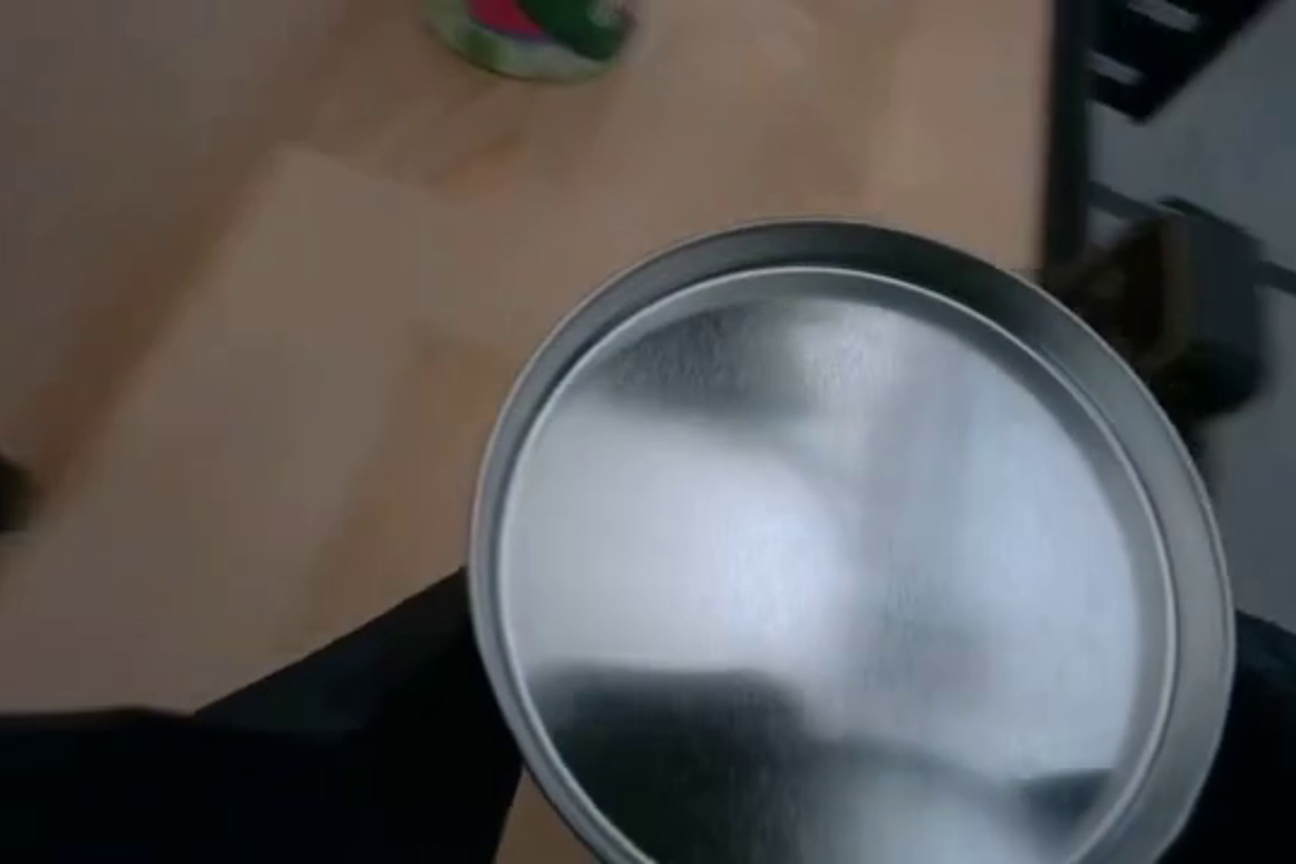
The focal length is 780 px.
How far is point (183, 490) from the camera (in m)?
0.151
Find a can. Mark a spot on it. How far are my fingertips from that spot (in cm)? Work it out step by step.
Where the fingertips would meet: pixel (804, 576), depth ~ 11.0 cm
Can: pixel (850, 541), depth ~ 8.0 cm
Forward = object depth - fingertip depth = 8.0 - 11.0 = -3.0 cm
Right of the fingertips ~ 0.2 cm
Down from the fingertips ~ -0.9 cm
Straight-line distance = sqrt(forward**2 + right**2 + down**2) = sqrt((-3.0)**2 + 0.2**2 + (-0.9)**2) = 3.1 cm
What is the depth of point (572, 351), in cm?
8.3
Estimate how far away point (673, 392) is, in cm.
8.3
